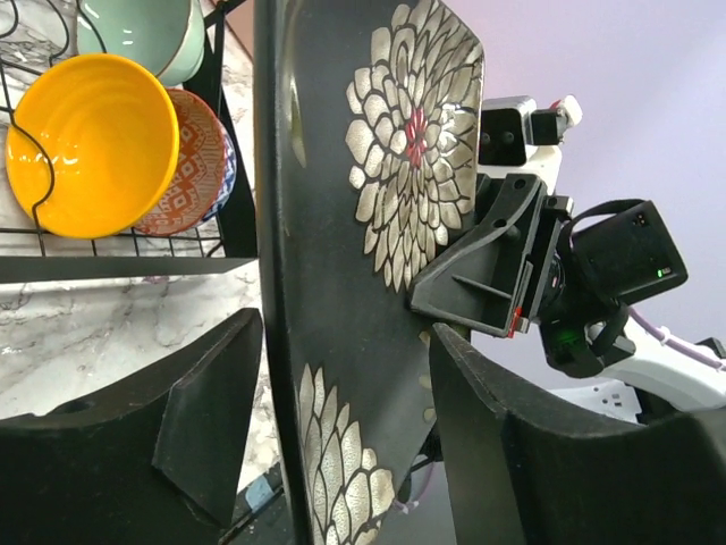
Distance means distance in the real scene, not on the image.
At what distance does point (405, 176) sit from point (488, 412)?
0.462 ft

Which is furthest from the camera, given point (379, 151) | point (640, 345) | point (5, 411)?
point (640, 345)

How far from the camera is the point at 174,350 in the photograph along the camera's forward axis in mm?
388

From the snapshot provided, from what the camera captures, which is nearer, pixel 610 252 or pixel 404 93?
pixel 404 93

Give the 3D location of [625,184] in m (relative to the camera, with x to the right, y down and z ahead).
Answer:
(0.445, -0.160, 0.755)

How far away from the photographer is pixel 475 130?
0.796 ft

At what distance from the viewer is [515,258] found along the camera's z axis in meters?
0.27

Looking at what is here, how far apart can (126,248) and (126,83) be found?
13.7 centimetres

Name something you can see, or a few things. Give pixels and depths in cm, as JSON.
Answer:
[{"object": "orange bowl", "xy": [91, 142], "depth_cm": 31.9}]

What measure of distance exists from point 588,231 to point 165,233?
1.059 feet

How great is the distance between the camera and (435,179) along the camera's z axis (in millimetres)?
232

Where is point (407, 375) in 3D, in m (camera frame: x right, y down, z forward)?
(0.020, 0.047, 0.215)

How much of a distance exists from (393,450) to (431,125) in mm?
152

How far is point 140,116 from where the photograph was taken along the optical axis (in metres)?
0.31

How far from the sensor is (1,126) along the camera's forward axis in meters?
0.32

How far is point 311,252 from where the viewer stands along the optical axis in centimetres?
14.1

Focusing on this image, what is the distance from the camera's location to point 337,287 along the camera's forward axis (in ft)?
0.52

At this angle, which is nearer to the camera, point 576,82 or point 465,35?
point 465,35
